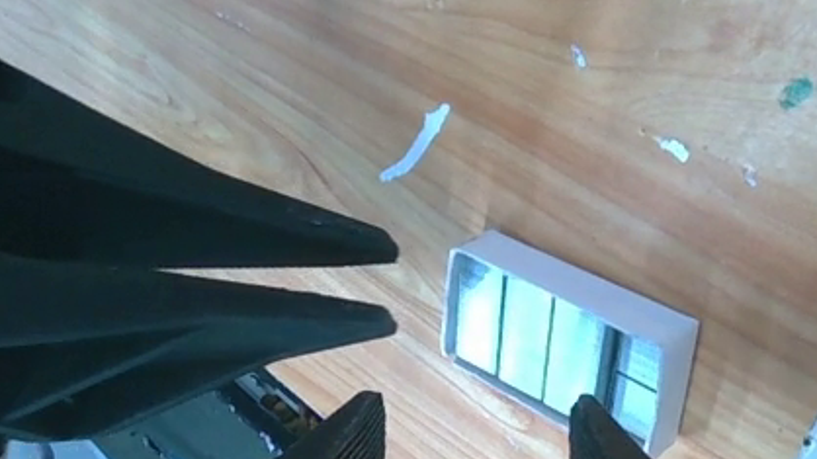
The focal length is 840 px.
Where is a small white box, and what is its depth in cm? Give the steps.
Location: (565, 338)
Edge pixels: (447, 291), (685, 396)
Size in pixels = sqrt((685 - 447)^2 + (396 - 291)^2) = 260 px
Real size ≈ 5.7 cm
Depth = focal length * real size / size in pixels = 840 * 5.7 / 260 = 18.4 cm
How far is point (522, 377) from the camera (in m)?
0.182
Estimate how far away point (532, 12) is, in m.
0.164
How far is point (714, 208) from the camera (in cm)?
15.2
